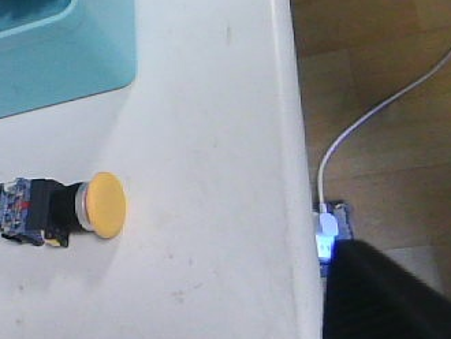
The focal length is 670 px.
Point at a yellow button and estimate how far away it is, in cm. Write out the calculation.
Location: (104, 198)
Edge pixels: (105, 172), (105, 237)
Apparent size = 237 - 172 = 65 px
Actual size ≈ 3.7 cm
Distance = focal length * actual size / apparent size = 670 * 3.7 / 65 = 38.1 cm
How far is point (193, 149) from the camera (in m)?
0.412
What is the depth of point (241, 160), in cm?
39.6
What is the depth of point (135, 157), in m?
0.426
